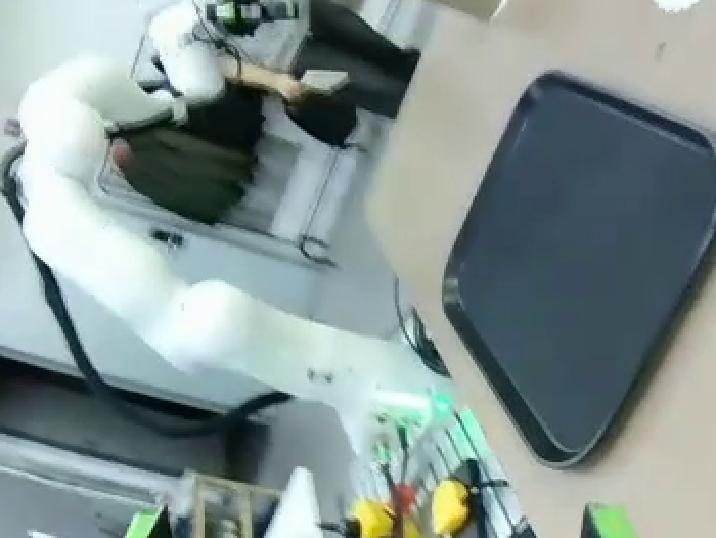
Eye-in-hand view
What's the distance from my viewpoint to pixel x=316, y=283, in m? roughly 4.77 m
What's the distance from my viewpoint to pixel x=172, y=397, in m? roughly 4.76 m
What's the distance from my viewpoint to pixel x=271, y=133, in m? roughly 4.52 m
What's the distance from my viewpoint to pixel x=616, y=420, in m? roughly 0.46 m
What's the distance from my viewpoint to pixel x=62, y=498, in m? roughly 3.50 m
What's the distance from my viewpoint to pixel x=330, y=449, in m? roughly 3.70 m
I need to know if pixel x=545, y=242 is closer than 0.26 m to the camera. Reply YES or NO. NO
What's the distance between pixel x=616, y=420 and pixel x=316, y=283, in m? roughly 4.33 m
